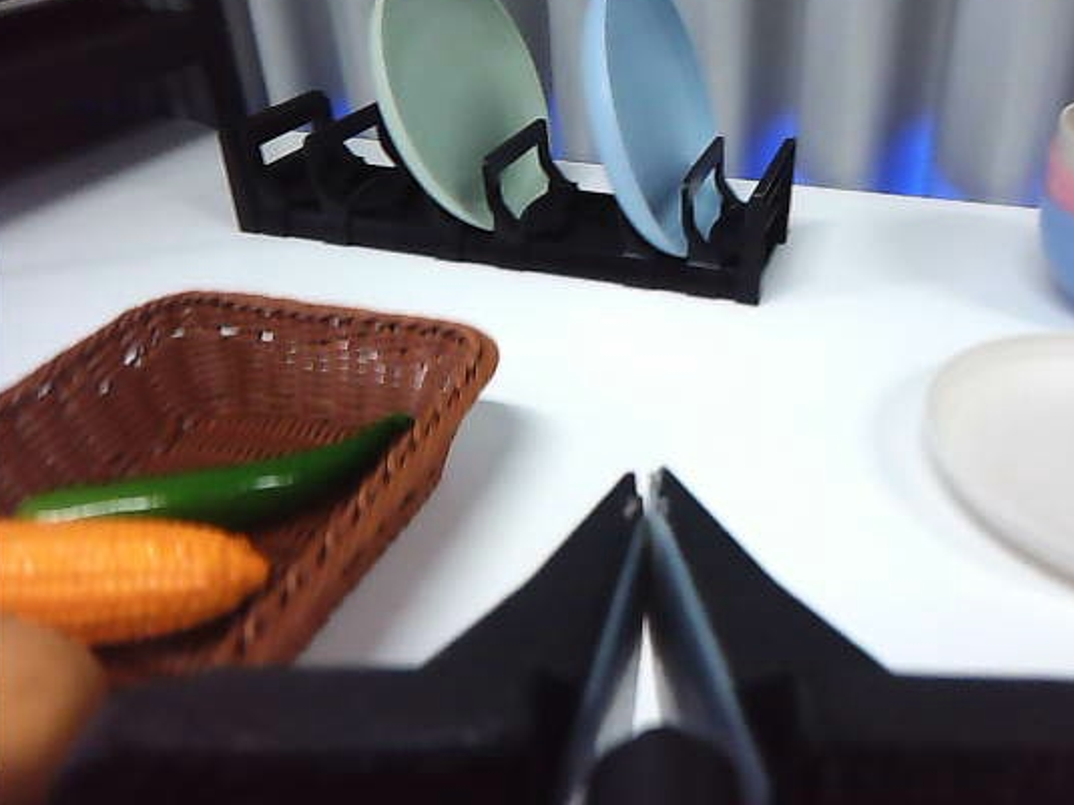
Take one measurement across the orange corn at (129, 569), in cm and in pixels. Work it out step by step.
Physical size ≈ 4.1 cm
Edge pixels: (129, 520), (129, 639)
Apparent size = 639 − 520 = 119 px
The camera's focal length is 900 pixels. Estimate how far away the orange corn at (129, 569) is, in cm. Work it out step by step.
Distance from the camera = focal length × physical size ÷ apparent size = 900 × 4.1 ÷ 119 = 31.0 cm
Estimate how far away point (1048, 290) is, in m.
0.622
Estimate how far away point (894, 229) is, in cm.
71.3
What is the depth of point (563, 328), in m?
0.575
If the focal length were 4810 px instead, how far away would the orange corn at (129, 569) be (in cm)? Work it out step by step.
Distance from the camera = focal length × physical size ÷ apparent size = 4810 × 4.1 ÷ 119 = 165.7 cm
